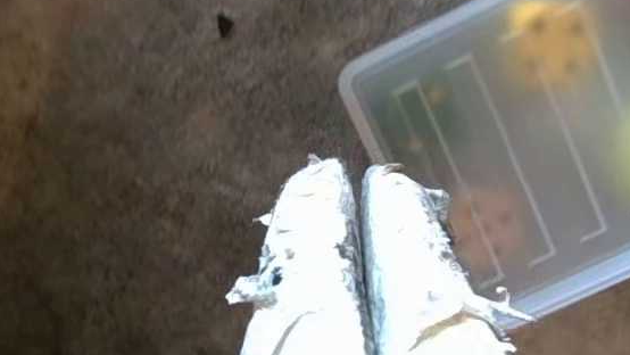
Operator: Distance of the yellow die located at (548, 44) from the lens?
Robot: Approximately 42.0 centimetres.
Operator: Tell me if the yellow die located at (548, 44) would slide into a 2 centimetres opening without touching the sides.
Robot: No.
